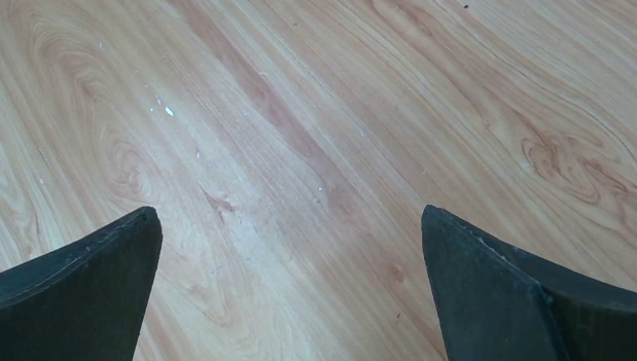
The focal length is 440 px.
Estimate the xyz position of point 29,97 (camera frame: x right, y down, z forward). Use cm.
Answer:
(-21.5, -6.2, 31.2)

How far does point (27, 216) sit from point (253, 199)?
6.60 inches

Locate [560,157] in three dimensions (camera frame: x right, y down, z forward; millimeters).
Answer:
(125, -12, 236)

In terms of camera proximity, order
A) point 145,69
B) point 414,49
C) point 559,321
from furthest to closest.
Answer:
point 145,69, point 414,49, point 559,321

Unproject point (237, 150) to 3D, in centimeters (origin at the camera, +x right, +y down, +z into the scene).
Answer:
(-5.1, -1.9, 27.2)

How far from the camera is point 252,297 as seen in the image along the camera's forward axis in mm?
256

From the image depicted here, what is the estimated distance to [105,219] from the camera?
11.14 inches

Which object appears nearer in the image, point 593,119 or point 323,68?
point 593,119

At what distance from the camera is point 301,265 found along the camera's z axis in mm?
254

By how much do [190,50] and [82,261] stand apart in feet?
0.735

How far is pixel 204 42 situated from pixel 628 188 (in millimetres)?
257

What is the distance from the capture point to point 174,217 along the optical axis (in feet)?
0.899

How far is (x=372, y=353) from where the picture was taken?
0.239 meters

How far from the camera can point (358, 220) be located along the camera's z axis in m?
0.251

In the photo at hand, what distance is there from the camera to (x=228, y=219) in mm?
267

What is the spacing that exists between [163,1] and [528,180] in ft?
0.855

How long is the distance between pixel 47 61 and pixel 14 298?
0.303 metres

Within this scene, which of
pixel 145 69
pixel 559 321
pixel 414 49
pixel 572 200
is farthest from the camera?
pixel 145 69

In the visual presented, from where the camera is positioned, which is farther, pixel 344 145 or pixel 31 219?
pixel 31 219

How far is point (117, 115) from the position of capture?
29.4 cm

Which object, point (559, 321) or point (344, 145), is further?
point (344, 145)

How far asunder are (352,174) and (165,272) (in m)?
0.130

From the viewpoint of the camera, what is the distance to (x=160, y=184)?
0.917 feet
